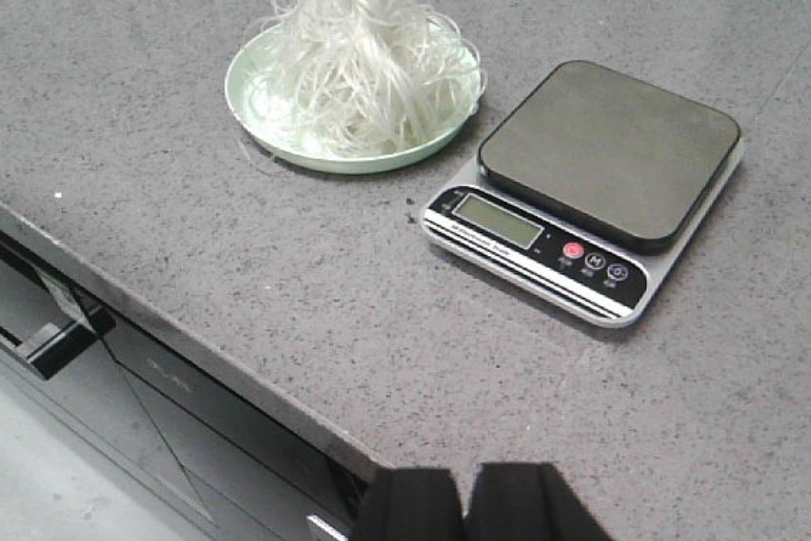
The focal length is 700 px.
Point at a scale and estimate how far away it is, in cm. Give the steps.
Location: (582, 199)
Edges: (499, 126), (684, 245)
Span in pixels = sqrt((684 - 499)^2 + (245 - 126)^2) = 220 px
Physical span ≈ 14.1 cm
Distance from the camera = focal length * physical span / span in pixels = 700 * 14.1 / 220 = 44.9 cm
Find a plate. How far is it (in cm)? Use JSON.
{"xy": [302, 149], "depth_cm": 47.5}
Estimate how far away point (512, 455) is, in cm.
36.1
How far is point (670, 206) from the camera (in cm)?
42.4
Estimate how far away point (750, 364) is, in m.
0.401
